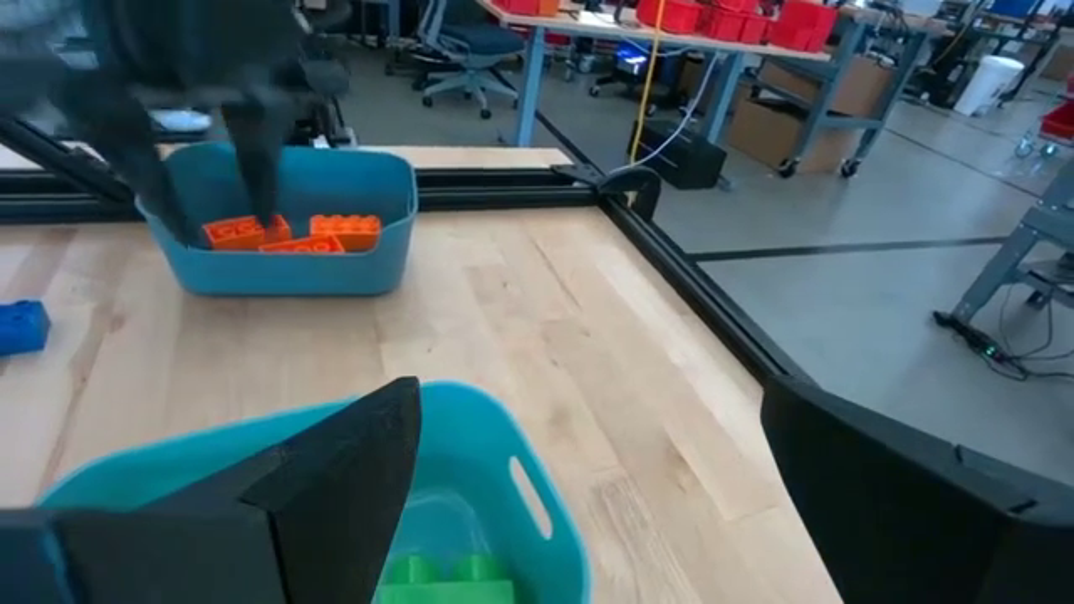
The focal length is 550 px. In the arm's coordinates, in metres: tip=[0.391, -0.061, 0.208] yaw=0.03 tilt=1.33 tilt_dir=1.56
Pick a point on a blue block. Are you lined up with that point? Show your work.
Blue block: at (24, 317)
Spot straight below the gripper: below the picture
Error right in the picture ~ -0.331 m
Error up in the picture ~ 0.211 m
Picture right, in the arm's axes = (cos(yaw), sin(yaw)) = (cos(0.03), sin(0.03)) = (1.000, 0.030)
Picture up, in the arm's axes = (-sin(yaw), cos(yaw)) = (-0.030, 1.000)
Move = error right * picture right + error up * picture up = -0.331 * (1.000, 0.030) + 0.211 * (-0.030, 1.000) = (-0.337, 0.201) m
Target = tip + move = (0.391, -0.061) + (-0.337, 0.201) = (0.054, 0.140) m
Length of the move = sqrt((-0.337)**2 + 0.201**2) = 0.392 m
Lined up (within 0.02 m)? 0.392 >= 0.02, so no
